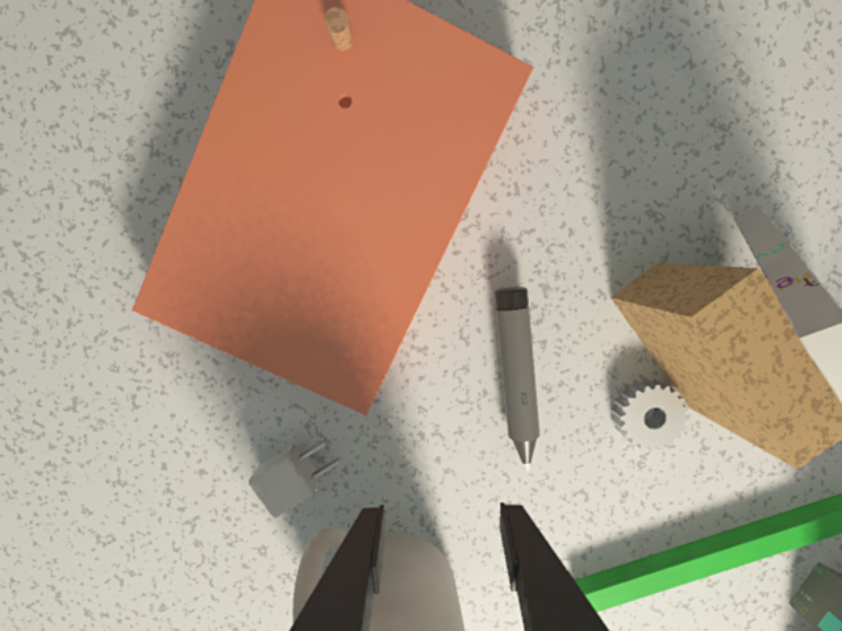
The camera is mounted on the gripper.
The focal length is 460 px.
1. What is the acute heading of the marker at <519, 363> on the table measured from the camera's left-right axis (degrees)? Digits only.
83
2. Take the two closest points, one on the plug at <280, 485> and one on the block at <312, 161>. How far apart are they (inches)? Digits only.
1.1
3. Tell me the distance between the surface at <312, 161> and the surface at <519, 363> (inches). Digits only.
5.6
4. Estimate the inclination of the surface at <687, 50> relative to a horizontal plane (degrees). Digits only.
0
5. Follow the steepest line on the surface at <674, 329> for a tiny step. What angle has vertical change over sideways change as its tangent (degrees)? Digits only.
90
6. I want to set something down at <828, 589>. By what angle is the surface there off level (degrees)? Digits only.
90
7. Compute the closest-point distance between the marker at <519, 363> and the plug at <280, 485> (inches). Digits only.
3.7
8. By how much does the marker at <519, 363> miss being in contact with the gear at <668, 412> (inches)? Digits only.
1.7
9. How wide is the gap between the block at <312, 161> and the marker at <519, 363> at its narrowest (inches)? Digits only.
1.3
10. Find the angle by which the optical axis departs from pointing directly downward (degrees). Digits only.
8
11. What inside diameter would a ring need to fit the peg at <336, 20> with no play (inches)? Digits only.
0.4
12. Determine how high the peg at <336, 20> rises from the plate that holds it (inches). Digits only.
0.6
